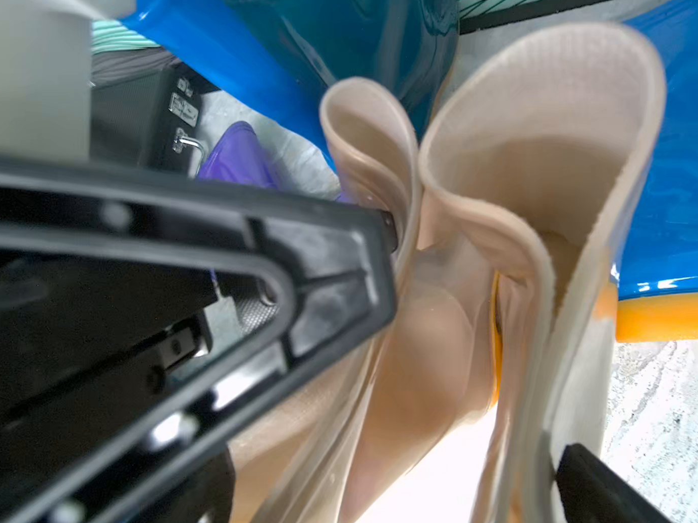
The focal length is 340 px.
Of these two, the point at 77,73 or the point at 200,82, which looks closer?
the point at 77,73

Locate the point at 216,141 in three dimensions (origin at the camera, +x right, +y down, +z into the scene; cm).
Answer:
(-19.7, -17.0, 55.0)

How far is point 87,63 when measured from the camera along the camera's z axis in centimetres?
11.5

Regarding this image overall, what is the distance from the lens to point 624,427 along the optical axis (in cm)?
25.2

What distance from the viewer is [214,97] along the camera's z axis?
22.50 inches

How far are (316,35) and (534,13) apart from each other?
1.071 ft

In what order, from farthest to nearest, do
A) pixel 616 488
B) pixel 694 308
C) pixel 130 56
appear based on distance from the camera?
pixel 130 56
pixel 694 308
pixel 616 488

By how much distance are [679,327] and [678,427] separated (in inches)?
3.53

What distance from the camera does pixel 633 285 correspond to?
230 millimetres

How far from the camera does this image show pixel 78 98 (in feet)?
0.375

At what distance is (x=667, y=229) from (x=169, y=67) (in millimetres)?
646

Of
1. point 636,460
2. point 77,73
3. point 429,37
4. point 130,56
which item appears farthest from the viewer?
point 130,56

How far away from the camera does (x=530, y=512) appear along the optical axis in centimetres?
6.8

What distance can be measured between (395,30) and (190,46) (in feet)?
0.481

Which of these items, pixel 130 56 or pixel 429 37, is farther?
pixel 130 56

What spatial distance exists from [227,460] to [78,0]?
0.411 feet

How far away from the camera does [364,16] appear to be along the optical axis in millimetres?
233

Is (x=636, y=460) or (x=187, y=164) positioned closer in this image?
(x=636, y=460)

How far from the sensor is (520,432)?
70mm

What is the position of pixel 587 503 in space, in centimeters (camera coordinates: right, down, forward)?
(5.7, 5.4, 7.3)

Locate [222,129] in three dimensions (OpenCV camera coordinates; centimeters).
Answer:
(-18.6, -18.7, 54.9)

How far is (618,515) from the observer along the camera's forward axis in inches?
2.47

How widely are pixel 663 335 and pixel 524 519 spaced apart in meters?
0.245
